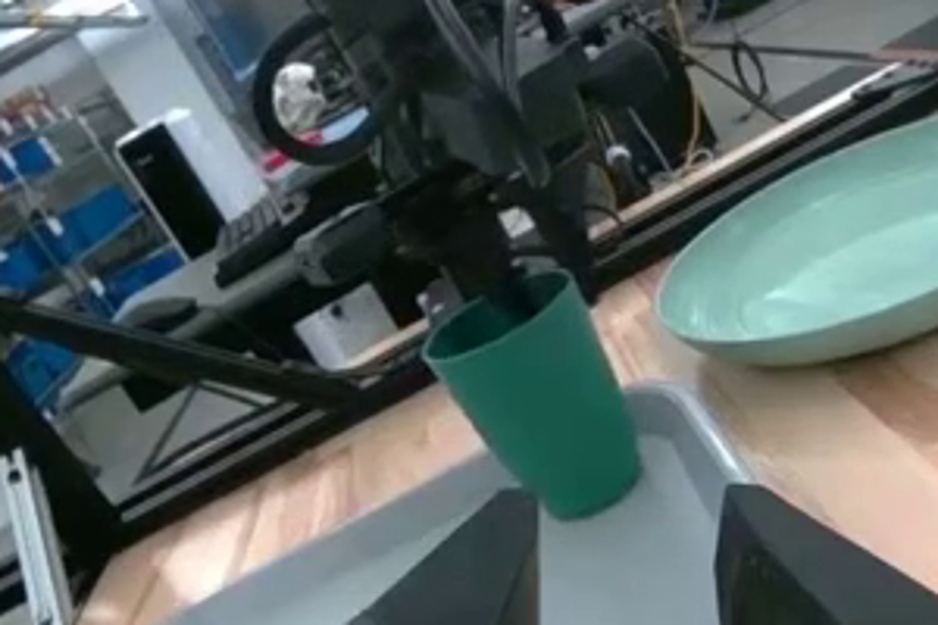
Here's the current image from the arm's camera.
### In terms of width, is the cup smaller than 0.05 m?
Nope.

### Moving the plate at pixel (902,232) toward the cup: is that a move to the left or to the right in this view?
left

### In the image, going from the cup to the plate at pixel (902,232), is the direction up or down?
up

